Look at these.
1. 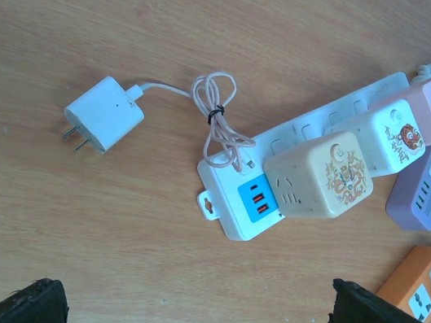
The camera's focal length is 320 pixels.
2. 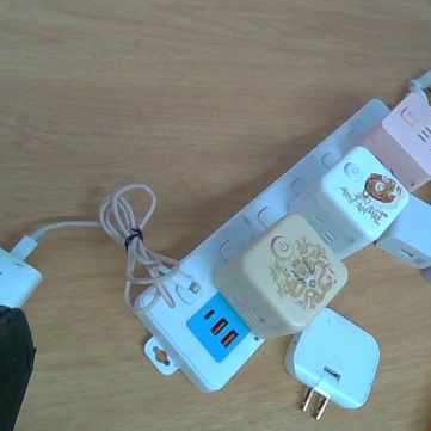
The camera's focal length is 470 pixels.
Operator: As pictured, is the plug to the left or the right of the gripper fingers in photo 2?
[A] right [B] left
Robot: [A]
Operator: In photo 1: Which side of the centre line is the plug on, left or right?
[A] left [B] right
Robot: [A]
